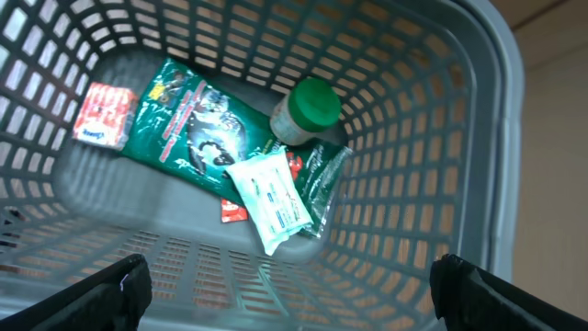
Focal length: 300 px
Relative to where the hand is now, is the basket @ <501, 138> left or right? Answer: Right.
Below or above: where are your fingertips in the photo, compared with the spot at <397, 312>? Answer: Above.
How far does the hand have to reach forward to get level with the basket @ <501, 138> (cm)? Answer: 14.8cm.
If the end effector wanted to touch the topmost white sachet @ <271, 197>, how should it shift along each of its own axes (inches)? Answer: Left by 1.2in, down by 5.1in, forward by 9.9in.
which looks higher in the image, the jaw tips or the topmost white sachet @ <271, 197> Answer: The topmost white sachet @ <271, 197>.
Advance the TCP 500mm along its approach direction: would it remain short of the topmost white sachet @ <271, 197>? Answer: No.
